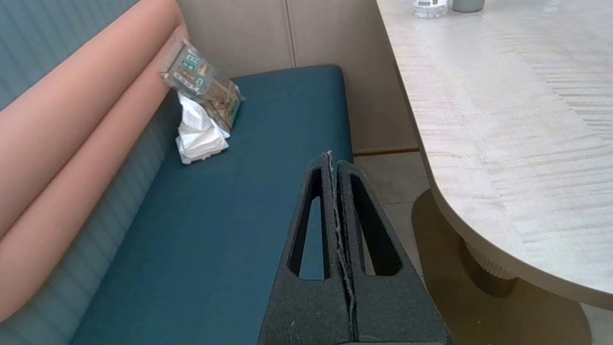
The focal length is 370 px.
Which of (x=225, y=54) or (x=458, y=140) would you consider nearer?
(x=458, y=140)

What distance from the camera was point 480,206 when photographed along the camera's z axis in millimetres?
349

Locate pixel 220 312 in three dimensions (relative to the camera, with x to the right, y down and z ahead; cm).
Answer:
(-15.2, 25.0, 64.1)

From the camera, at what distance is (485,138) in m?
0.43

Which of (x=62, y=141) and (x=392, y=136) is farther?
(x=392, y=136)

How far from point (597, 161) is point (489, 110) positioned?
0.14 meters

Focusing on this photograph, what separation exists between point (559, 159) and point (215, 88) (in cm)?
94.0

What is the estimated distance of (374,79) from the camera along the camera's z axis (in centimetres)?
151.9

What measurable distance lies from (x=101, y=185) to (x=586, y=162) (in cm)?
78.4

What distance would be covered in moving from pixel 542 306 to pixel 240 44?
1346mm

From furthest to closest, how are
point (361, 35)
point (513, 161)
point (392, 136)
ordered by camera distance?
point (392, 136) > point (361, 35) > point (513, 161)

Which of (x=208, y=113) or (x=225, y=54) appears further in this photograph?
(x=225, y=54)

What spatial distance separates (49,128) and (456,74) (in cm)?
67.5

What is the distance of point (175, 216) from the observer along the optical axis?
85.6cm

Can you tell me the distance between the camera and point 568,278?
0.930 ft

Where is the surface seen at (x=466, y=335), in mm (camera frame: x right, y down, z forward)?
(441, 448, 990)

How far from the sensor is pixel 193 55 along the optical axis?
1122 mm

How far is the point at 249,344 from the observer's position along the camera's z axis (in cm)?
58.7

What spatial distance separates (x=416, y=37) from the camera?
0.70 metres

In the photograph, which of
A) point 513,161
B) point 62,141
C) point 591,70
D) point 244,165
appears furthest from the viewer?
point 244,165

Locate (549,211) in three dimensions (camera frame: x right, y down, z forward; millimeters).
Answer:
(224, 36, 337)

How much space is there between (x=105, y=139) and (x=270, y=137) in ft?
1.48

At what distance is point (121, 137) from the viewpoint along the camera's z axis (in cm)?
79.6
